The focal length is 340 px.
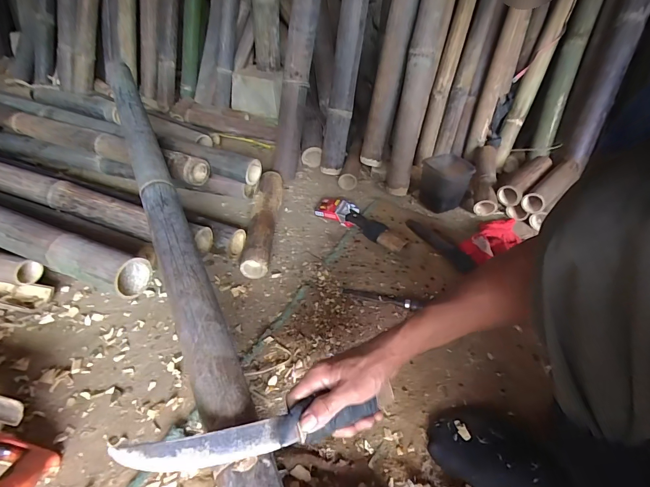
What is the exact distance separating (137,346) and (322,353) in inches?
12.53

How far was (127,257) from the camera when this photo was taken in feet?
1.755

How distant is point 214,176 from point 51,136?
19.72 inches

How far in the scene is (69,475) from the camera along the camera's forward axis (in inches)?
17.11

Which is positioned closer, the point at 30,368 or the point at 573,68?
the point at 30,368

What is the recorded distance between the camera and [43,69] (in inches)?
56.87

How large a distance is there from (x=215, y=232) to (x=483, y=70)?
93.5 cm

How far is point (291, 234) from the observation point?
2.679 feet

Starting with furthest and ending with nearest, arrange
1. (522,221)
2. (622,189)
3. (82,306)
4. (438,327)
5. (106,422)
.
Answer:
(522,221) > (82,306) > (106,422) > (438,327) > (622,189)

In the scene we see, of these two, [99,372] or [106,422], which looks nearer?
[106,422]

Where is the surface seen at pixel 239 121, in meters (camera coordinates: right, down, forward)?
(-0.308, -0.438, 1.208)

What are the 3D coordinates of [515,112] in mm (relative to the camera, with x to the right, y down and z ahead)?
(576, -397, 1016)

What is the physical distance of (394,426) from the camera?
49.8 centimetres

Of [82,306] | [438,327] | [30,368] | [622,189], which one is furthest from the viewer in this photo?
[82,306]

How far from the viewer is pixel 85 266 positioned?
21.06 inches

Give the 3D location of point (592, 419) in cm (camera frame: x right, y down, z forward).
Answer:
(23.8, 15.7, 29.8)

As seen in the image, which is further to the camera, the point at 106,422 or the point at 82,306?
the point at 82,306

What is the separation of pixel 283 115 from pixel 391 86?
320 mm

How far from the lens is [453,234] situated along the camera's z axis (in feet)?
2.723

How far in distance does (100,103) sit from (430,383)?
1.286 metres

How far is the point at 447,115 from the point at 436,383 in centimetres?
81.1

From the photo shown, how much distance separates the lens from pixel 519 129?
3.407 feet

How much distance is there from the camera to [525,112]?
1.018m
